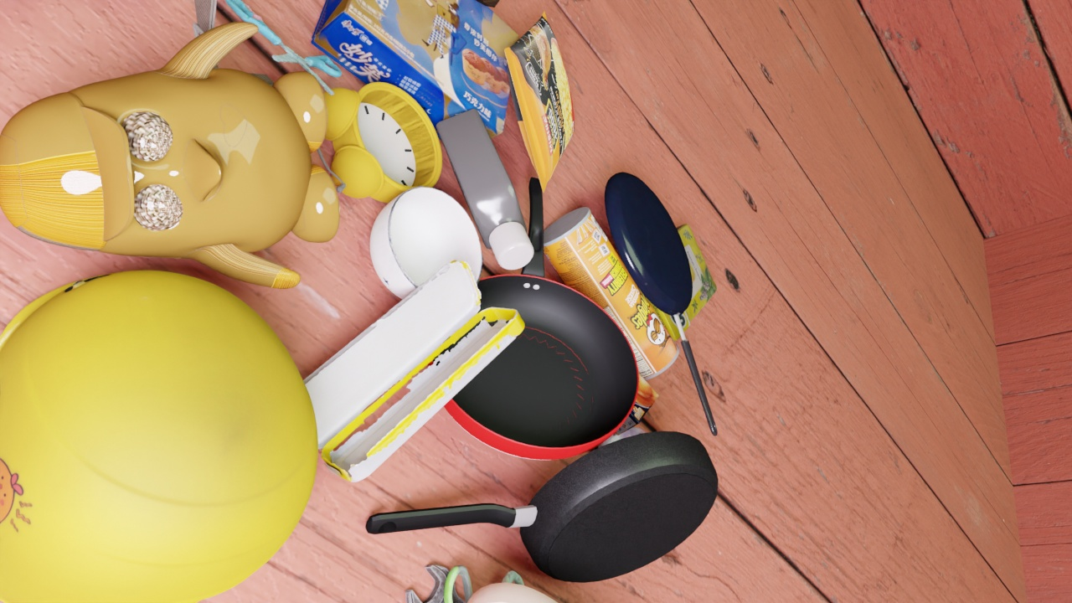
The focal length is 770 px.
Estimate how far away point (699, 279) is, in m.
1.077
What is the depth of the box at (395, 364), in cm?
64.6
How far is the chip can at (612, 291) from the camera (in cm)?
94.1
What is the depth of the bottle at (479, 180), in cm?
77.0
